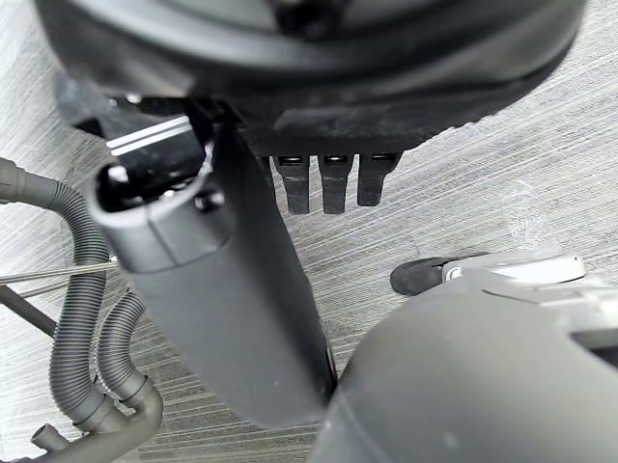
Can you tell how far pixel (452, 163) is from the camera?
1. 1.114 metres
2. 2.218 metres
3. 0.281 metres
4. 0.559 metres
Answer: 4
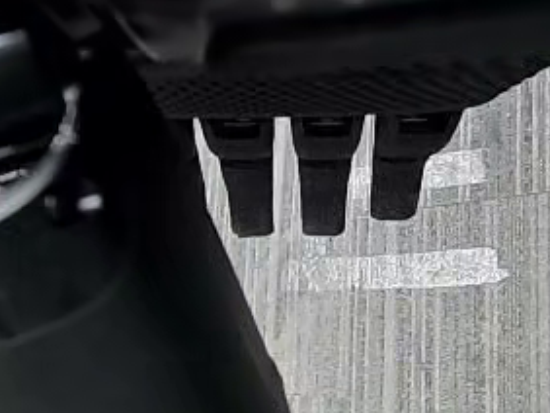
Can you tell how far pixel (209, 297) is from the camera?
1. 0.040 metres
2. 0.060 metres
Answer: 2
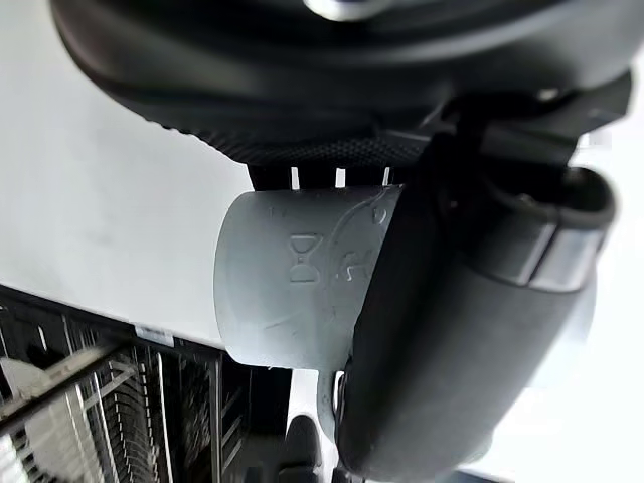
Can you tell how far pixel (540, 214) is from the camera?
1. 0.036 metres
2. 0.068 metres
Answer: 1
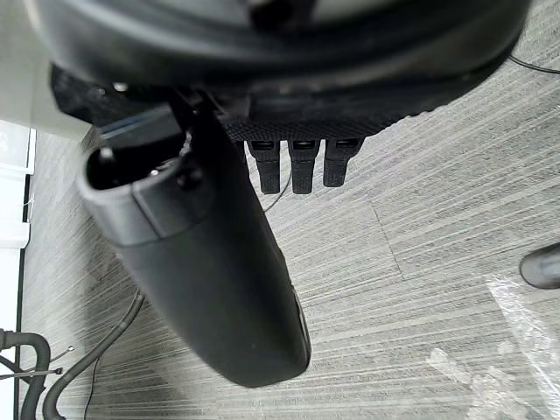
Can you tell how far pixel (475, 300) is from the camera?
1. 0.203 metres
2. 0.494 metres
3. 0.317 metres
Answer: 2
